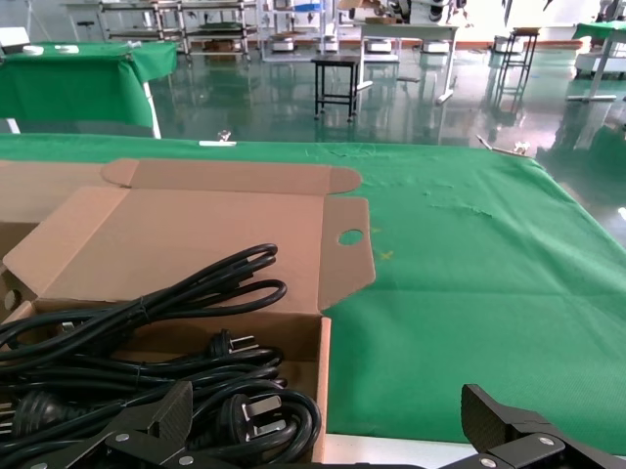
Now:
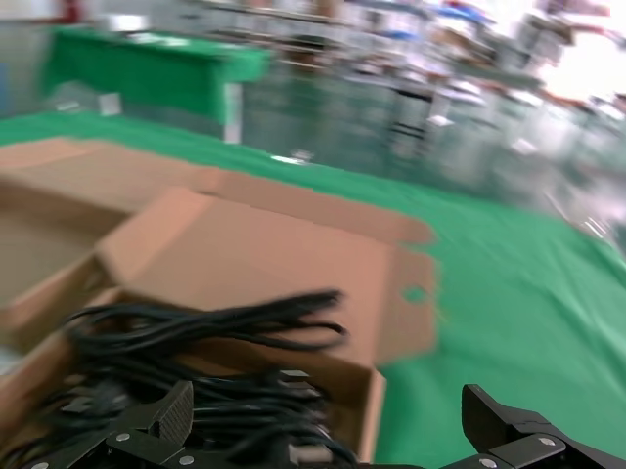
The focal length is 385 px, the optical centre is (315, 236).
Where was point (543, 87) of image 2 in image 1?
[457, 35]
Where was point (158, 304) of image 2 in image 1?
[83, 305]
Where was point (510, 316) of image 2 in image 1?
[450, 242]
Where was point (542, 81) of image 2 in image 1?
[452, 30]
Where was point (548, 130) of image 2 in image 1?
[467, 76]
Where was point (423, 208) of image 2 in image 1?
[353, 162]
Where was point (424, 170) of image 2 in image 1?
[359, 135]
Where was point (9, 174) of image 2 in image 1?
out of view
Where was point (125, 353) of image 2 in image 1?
[50, 360]
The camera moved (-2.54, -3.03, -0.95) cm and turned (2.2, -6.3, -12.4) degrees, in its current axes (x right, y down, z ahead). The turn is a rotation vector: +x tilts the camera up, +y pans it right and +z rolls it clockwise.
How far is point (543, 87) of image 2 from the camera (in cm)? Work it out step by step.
Match in image 1: (457, 35)
Lens distortion: small
Without the rotation = (457, 35) rotated by (-2.2, 6.3, 12.4) degrees = (545, 84)
Shift in y = 84 - 87 = -3 px, too small to triangulate
Estimated depth ≈ 375.8 cm
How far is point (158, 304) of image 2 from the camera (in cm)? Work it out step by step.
Match in image 1: (83, 305)
Lens distortion: small
Without the rotation = (83, 305) rotated by (-2.2, 6.3, 12.4) degrees = (126, 271)
Shift in y = 271 - 304 = -33 px
Pixels from centre = 271 - 236 = 35 px
Depth = (focal length × move down - pixels from centre × move ahead) / shift = (385 × (-3.03) - 35 × (-0.95)) / (-33) = (-1166.55 - (-33.25)) / (-33) = -1133.3 / (-33) = 34.3 cm
